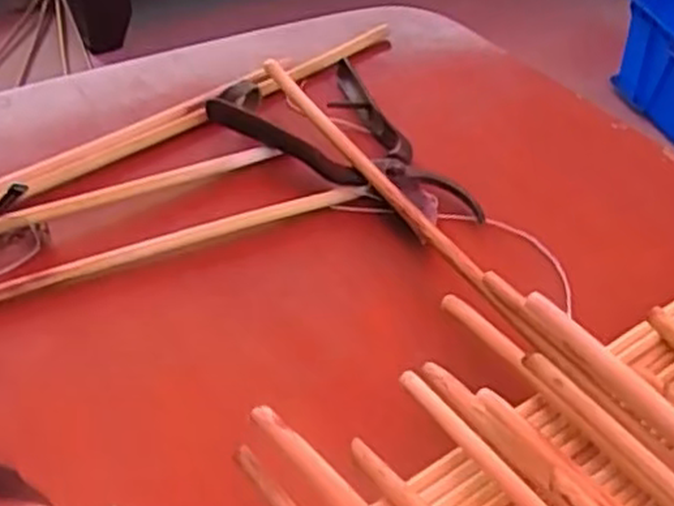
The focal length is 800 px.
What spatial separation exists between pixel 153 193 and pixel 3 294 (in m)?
0.110

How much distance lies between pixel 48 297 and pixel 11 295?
1.9 centimetres

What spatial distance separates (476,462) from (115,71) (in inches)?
15.37

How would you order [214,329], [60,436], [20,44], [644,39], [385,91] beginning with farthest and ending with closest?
[20,44] > [644,39] > [385,91] > [214,329] > [60,436]

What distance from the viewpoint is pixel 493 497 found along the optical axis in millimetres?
336

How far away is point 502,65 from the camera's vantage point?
0.632 metres

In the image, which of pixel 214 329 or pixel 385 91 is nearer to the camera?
pixel 214 329

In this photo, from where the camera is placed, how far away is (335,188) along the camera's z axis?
19.68 inches

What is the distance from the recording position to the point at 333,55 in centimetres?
62.1

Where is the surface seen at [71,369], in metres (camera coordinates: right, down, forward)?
(-0.130, 0.057, 0.398)

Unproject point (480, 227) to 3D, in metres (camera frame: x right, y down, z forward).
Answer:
(0.088, -0.015, 0.488)

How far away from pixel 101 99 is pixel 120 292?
0.656 feet

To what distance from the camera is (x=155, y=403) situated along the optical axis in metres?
0.394

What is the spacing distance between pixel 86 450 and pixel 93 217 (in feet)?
0.480

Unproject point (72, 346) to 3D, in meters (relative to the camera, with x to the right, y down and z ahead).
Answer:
(-0.132, 0.047, 0.408)

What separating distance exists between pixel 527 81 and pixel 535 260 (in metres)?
0.197

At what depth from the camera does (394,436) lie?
0.401m

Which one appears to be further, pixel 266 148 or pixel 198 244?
pixel 266 148

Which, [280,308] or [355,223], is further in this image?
[355,223]

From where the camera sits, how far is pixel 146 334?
16.41 inches

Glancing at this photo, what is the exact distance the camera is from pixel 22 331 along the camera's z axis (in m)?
0.413

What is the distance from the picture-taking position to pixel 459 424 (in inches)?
13.79

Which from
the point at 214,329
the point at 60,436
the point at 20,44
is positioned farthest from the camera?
the point at 20,44
